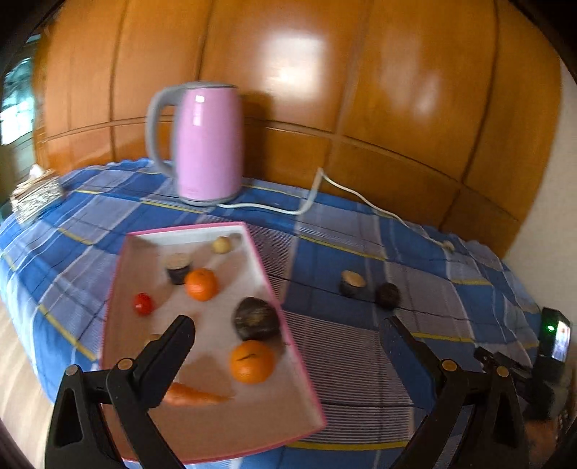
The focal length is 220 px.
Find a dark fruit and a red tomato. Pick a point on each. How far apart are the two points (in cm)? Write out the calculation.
Dark fruit: at (255, 319), depth ≈ 20.6 cm
Red tomato: at (143, 302), depth ≈ 19.9 cm
Gap in the image plane ≈ 12.5 cm
Depth gap = 20.6 − 19.9 = 0.7 cm
Distance = √(gap in the image plane² + depth gap²) = √(12.5² + 0.7²) = 12.5 cm
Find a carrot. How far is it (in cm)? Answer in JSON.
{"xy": [179, 394], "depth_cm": 13.8}
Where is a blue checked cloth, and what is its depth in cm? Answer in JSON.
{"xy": [463, 300], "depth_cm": 32.8}
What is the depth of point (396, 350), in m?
0.084
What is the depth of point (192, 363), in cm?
18.0
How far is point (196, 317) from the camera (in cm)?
22.2
